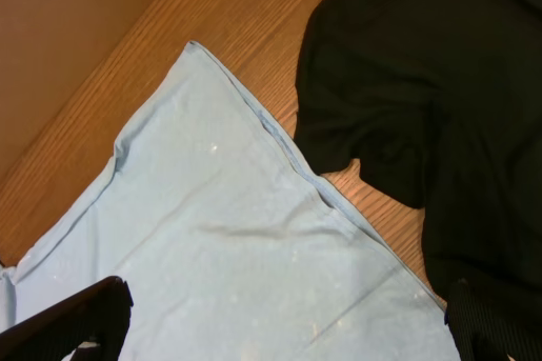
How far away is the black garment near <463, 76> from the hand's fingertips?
About 13.5 in.
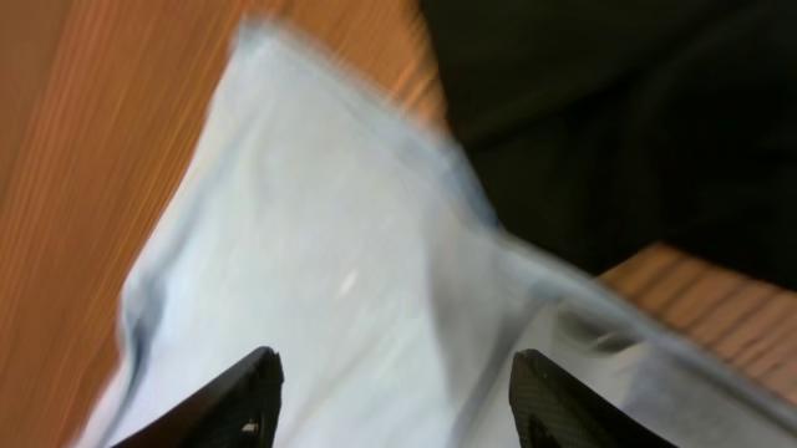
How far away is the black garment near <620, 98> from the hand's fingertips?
About 4.9 in.
